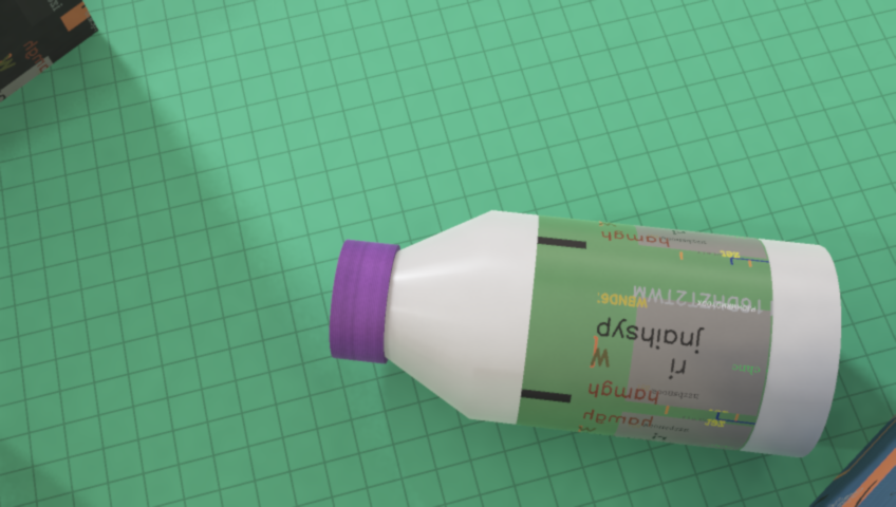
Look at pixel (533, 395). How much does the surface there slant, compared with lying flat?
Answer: 62 deg.
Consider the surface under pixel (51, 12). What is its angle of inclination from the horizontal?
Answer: 90 deg.
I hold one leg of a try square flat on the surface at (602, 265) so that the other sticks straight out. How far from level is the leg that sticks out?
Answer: 76 deg.
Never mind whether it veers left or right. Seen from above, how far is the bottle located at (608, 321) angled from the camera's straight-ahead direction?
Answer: 82 deg.
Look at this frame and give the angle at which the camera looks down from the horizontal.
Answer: 67 deg.
